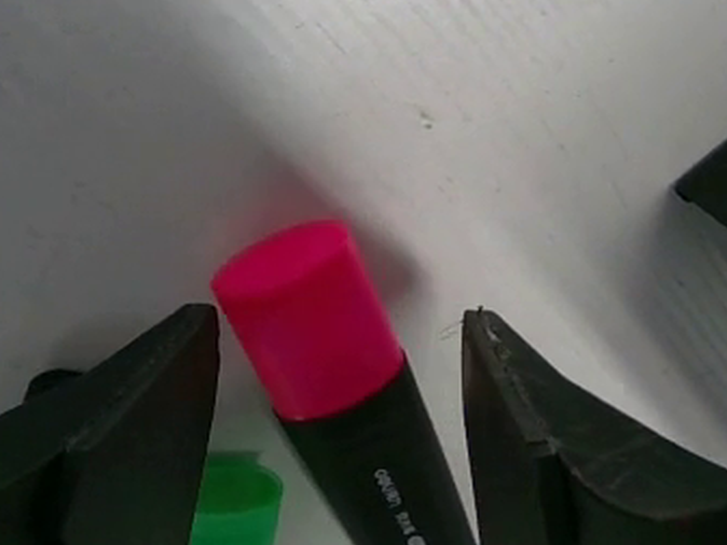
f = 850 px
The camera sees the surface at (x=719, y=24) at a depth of 15.5 cm.
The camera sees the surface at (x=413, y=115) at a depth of 15.0 cm.
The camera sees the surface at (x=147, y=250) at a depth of 15.1 cm.
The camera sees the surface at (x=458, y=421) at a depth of 19.2 cm.
